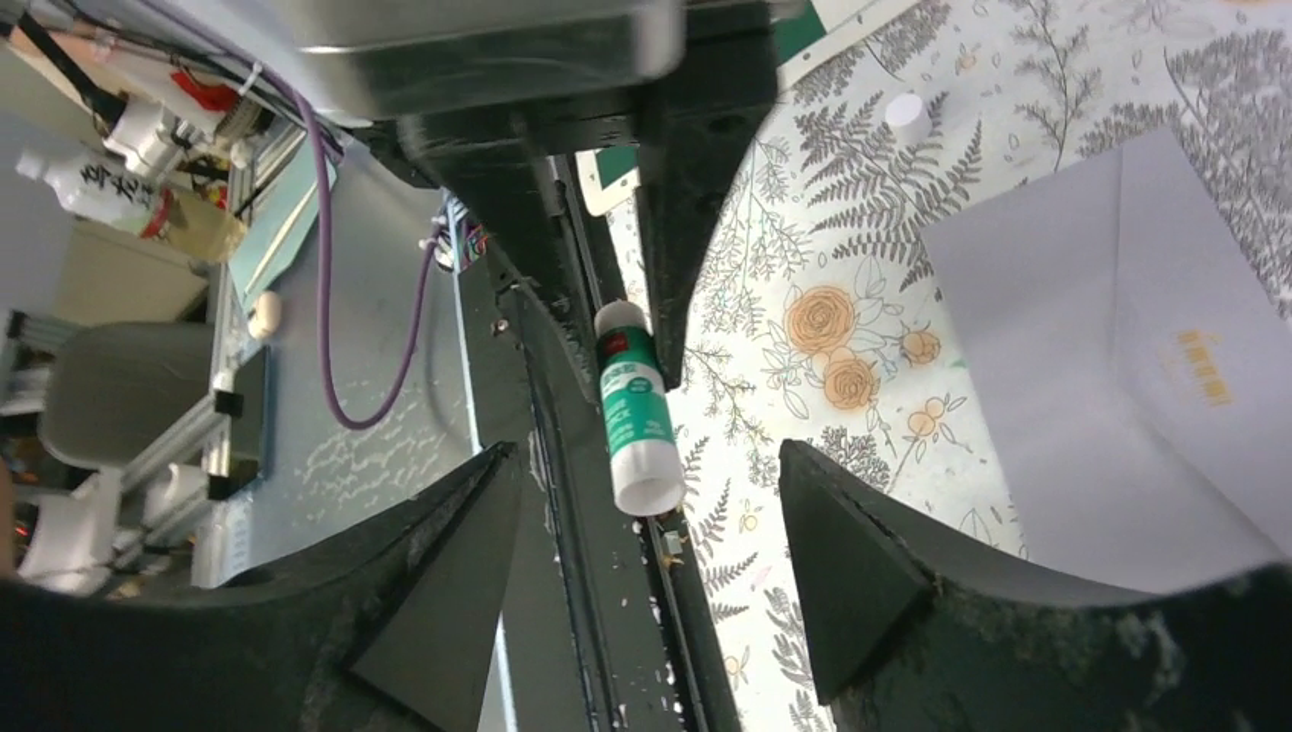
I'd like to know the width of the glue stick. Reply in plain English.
Best guess: 1.8 cm.

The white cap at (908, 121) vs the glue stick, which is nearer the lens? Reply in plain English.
The glue stick, I think.

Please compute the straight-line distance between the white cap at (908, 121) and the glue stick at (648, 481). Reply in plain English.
Looks like 26.9 cm.

